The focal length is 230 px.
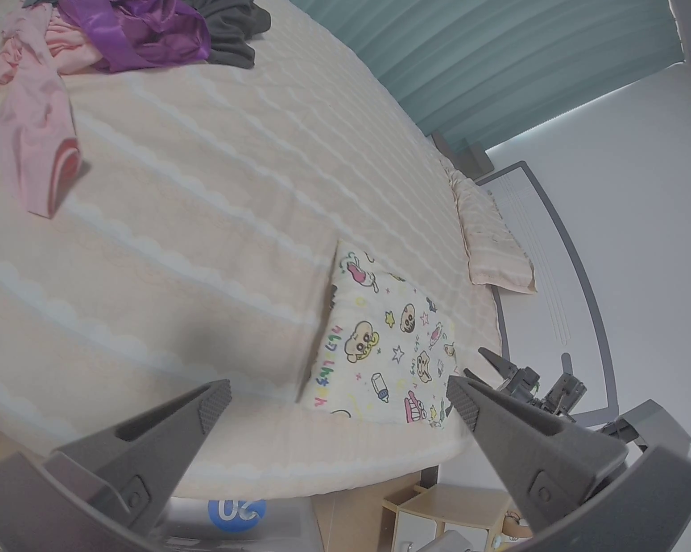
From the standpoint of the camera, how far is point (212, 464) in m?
0.134

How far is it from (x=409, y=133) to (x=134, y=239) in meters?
1.051

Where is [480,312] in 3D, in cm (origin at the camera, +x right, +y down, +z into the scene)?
(47.9, 13.1, 75.2)

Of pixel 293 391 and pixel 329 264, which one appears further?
pixel 329 264

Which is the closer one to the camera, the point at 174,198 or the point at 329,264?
the point at 174,198

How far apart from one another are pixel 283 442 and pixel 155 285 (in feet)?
0.575

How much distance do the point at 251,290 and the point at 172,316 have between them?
0.074 m

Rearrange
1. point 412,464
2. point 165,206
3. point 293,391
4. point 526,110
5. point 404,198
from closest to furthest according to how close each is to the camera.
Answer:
point 165,206 → point 293,391 → point 412,464 → point 404,198 → point 526,110

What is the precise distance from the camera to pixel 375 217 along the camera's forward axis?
411 millimetres

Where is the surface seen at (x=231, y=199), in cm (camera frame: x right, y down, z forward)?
(-11.8, -7.9, 21.7)

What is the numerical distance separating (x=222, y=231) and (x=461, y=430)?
1.953ft

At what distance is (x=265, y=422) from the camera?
0.176 metres

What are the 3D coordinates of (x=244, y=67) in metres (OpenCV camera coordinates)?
(-0.165, -0.346, 0.276)

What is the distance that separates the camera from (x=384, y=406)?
0.811 feet

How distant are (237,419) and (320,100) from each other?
56.0cm

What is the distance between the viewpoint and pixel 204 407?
0.074 m

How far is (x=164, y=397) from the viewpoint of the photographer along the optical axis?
12.9 centimetres

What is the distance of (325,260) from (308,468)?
9.26 inches

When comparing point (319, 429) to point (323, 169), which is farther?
point (323, 169)

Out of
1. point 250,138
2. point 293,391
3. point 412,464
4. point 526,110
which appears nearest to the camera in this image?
point 293,391

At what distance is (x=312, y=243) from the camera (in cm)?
28.1

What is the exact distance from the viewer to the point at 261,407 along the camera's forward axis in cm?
17.8

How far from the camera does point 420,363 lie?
12.83 inches
